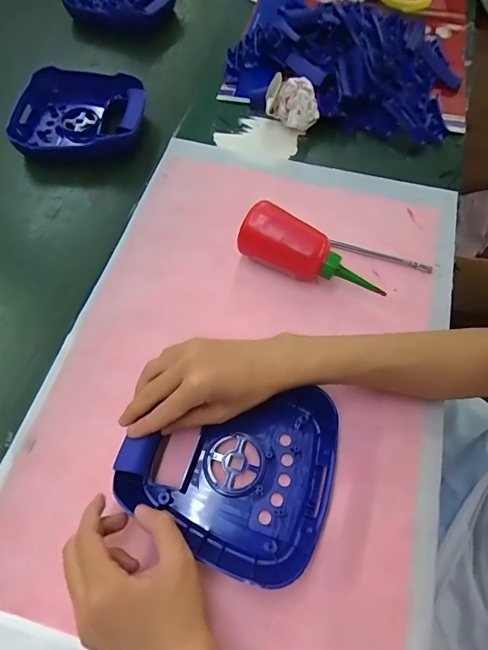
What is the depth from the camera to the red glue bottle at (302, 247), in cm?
46.5
